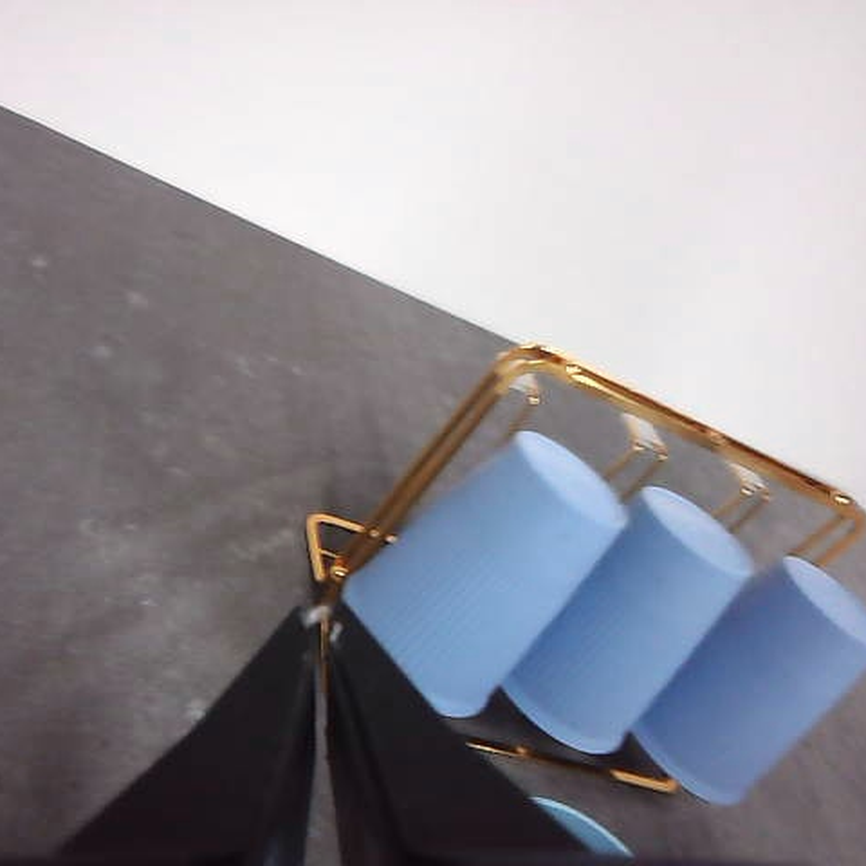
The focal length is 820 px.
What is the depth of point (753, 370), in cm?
90.9
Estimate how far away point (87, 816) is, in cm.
29.6
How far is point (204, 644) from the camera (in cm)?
37.7
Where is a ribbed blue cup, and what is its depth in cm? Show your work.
Position in the image: (457, 596)
Opposite edges: (434, 502), (546, 623)
Size in the image = sqrt((546 - 434)^2 + (623 - 502)^2) = 165 px
Real size ≈ 6.8 cm
Distance from the camera = focal length * real size / size in the image = 820 * 6.8 / 165 = 33.8 cm
